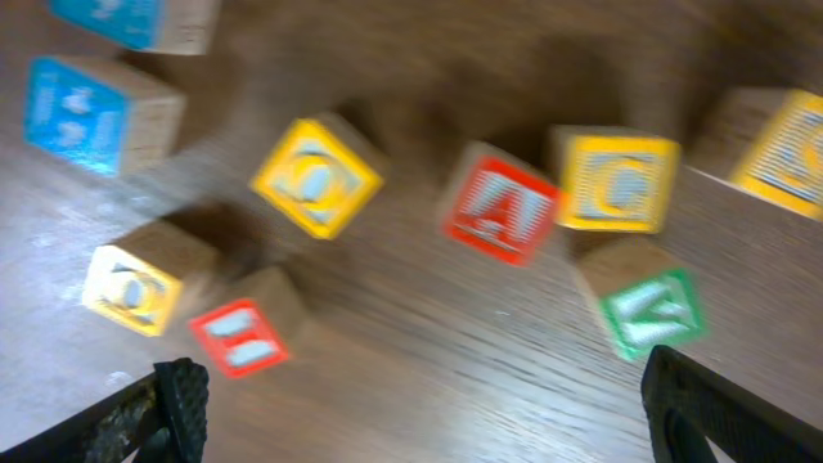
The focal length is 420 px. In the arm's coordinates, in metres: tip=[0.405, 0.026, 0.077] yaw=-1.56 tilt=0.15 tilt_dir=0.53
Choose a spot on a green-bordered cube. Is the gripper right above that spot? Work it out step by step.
Green-bordered cube: pixel (635, 281)
Spot straight below the gripper: (425, 247)
Error right in the picture ≈ 0.074 m
Error up in the picture ≈ 0.001 m
Picture right, in the arm's axes = (cos(yaw), sin(yaw)) = (cos(-1.56), sin(-1.56)) = (0.011, -1.000)
Picture up, in the arm's axes = (-sin(yaw), cos(yaw)) = (1.000, 0.011)
Move = error right × picture right + error up × picture up = 0.074 × (0.011, -1.000) + 0.001 × (1.000, 0.011) = (0.002, -0.074) m
New position = tip + move = (0.405, 0.026) + (0.002, -0.074) = (0.407, -0.048) m
Length of the move = √(0.002² + (-0.074)²) = 0.074 m
Lined up (within 0.02 m)? 0.074 ≥ 0.02, so no
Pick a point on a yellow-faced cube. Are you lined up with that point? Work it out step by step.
Yellow-faced cube: pixel (149, 269)
Spot straight below the gripper: (425, 247)
Error right in the picture ≈ -0.101 m
Error up in the picture ≈ 0.000 m
Picture right, in the arm's axes = (cos(yaw), sin(yaw)) = (cos(-1.56), sin(-1.56)) = (0.011, -1.000)
Picture up, in the arm's axes = (-sin(yaw), cos(yaw)) = (1.000, 0.011)
Move = error right × picture right + error up × picture up = -0.101 × (0.011, -1.000) + 0.000 × (1.000, 0.011) = (-0.001, 0.101) m
New position = tip + move = (0.405, 0.026) + (-0.001, 0.101) = (0.404, 0.127) m
Length of the move = √((-0.001)² + 0.101²) = 0.101 m
Lined up (within 0.02 m)? 0.101 ≥ 0.02, so no
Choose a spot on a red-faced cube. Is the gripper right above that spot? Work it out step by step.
Red-faced cube: pixel (502, 199)
Spot straight below the gripper: (425, 247)
Error right in the picture ≈ 0.025 m
Error up in the picture ≈ 0.030 m
Picture right, in the arm's axes = (cos(yaw), sin(yaw)) = (cos(-1.56), sin(-1.56)) = (0.011, -1.000)
Picture up, in the arm's axes = (-sin(yaw), cos(yaw)) = (1.000, 0.011)
Move = error right × picture right + error up × picture up = 0.025 × (0.011, -1.000) + 0.030 × (1.000, 0.011) = (0.030, -0.025) m
New position = tip + move = (0.405, 0.026) + (0.030, -0.025) = (0.435, 0.001) m
Length of the move = √(0.030² + (-0.025)²) = 0.039 m
Lined up (within 0.02 m)? 0.039 ≥ 0.02, so no
